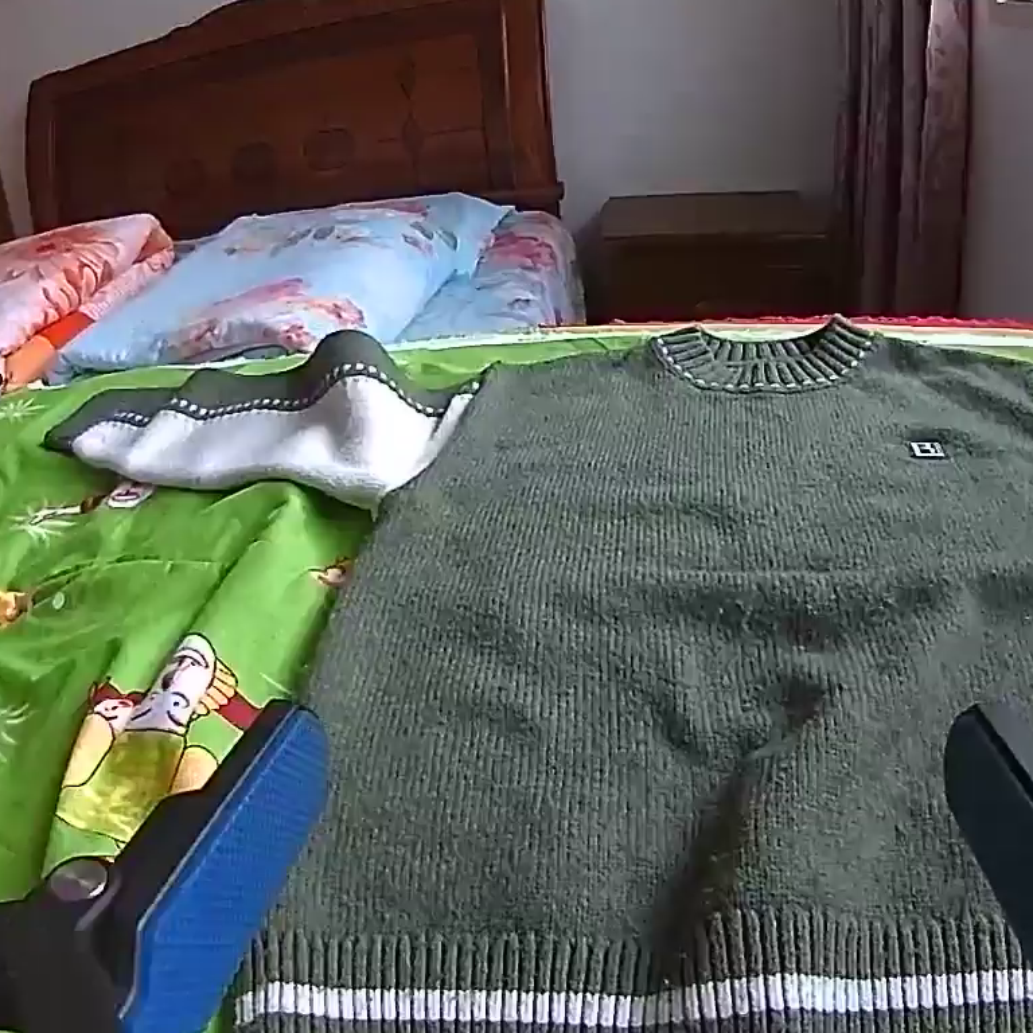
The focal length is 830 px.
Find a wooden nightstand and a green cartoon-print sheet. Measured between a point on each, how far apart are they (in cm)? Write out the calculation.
Wooden nightstand: pixel (670, 257), depth ≈ 160.9 cm
Green cartoon-print sheet: pixel (43, 646), depth ≈ 29.0 cm
Gap across the image ≈ 59.5 cm
Depth gap = 160.9 − 29.0 = 131.9 cm
Total distance = √(gap across the image² + depth gap²) = √(59.5² + 131.9²) = 144.7 cm
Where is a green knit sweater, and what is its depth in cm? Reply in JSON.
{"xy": [640, 682], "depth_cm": 27.3}
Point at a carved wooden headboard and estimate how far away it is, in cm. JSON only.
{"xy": [394, 88], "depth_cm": 165.4}
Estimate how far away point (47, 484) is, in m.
0.43
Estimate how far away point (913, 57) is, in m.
1.28
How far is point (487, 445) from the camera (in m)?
0.42
